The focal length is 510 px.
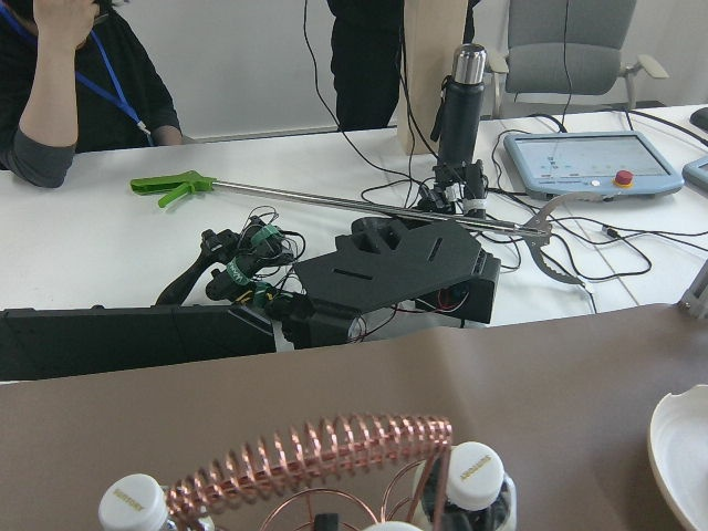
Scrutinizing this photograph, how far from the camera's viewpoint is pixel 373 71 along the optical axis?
4.339ft

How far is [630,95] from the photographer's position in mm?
1864

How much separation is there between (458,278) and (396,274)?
0.076 m

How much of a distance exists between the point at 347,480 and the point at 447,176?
1.827 ft

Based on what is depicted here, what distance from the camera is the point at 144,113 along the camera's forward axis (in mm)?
1272

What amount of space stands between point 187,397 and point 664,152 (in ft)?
3.537

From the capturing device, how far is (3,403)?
21.13 inches

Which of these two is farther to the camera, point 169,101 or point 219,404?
point 169,101

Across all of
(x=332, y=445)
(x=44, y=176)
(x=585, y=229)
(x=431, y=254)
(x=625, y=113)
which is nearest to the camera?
(x=332, y=445)

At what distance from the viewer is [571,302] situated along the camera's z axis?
2.578ft

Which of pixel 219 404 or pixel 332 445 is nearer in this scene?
pixel 332 445

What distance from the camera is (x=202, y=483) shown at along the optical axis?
0.159 metres

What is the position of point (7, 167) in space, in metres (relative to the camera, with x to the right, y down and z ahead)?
(-0.718, -0.208, 1.059)

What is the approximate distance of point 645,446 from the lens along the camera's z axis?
19.68 inches

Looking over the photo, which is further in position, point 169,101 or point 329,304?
point 169,101

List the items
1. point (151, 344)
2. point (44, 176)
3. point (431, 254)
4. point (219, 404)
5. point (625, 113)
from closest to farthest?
point (219, 404)
point (151, 344)
point (431, 254)
point (44, 176)
point (625, 113)

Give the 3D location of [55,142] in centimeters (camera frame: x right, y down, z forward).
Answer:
(-55.8, -23.6, 95.8)

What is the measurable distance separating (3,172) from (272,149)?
55.3 cm

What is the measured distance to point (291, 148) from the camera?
1119 mm

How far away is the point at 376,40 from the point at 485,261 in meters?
0.826

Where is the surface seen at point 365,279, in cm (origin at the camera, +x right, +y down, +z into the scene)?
(1.4, 1.4, 63.9)

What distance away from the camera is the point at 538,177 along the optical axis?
0.982m

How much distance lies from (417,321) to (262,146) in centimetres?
58.4
